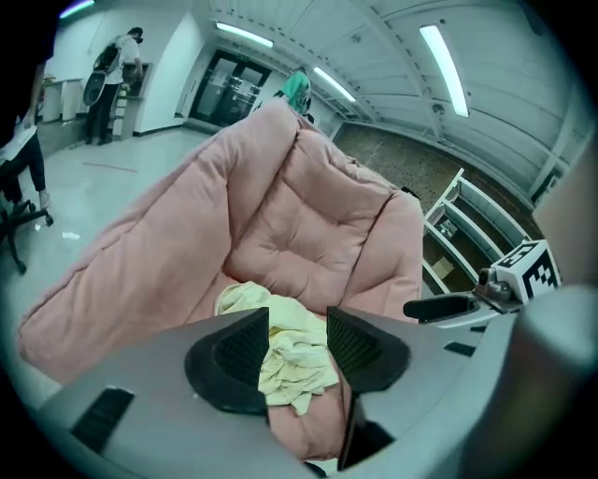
what depth is pixel column 216, row 286 at
1) 51.0cm 2) 8.4cm 3) 15.3cm 4) 28.0cm
Answer:
4)
Is pixel column 394, row 162 nearer to the point the photo was taken from than pixel column 347, row 240?
1) Yes 2) No
Answer:
2)
Distance of pixel column 213, row 130 relative to pixel column 394, row 162?
1) 502.7cm 2) 799.0cm 3) 316.3cm 4) 199.0cm
Answer:
1)
Guess how far pixel column 368, row 268 is from the lens.
1) 26.0cm 2) 39.0cm
Answer:
2)
